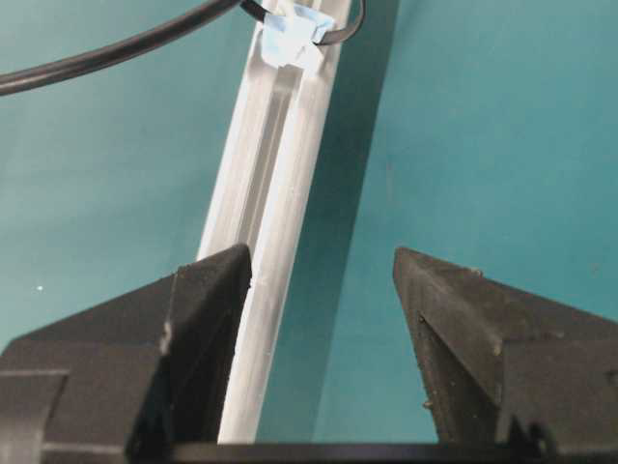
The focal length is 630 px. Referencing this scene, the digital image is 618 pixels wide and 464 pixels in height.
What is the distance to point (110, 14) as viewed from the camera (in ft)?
0.746

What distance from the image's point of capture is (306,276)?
0.219m

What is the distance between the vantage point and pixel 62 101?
219 millimetres

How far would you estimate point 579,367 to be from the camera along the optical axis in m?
0.075

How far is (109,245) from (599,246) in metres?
0.178

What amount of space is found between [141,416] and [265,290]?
0.122m

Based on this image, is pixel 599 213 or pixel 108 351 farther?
pixel 599 213

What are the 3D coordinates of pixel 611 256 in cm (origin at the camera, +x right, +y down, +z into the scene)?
(11.5, 0.6, 23.6)

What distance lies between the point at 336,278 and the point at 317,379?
3.5cm

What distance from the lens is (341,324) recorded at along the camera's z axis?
21.7cm

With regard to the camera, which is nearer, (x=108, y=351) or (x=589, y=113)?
(x=108, y=351)

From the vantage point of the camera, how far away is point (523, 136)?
0.241 m

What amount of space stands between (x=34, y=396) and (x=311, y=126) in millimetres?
146

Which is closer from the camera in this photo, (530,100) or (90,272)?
(90,272)

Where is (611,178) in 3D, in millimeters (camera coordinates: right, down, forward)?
(119, -24, 243)

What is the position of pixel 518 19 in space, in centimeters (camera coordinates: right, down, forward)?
(8.5, -8.8, 25.0)

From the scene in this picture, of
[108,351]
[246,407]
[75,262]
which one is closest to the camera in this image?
[108,351]

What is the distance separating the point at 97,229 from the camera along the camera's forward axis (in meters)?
0.212

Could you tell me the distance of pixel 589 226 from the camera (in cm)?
23.7

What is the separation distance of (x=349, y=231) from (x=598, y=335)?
14.4cm

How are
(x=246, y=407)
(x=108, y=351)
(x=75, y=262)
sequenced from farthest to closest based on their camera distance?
(x=75, y=262) > (x=246, y=407) > (x=108, y=351)

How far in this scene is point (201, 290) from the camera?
104 millimetres

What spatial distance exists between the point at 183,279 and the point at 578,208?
0.592ft
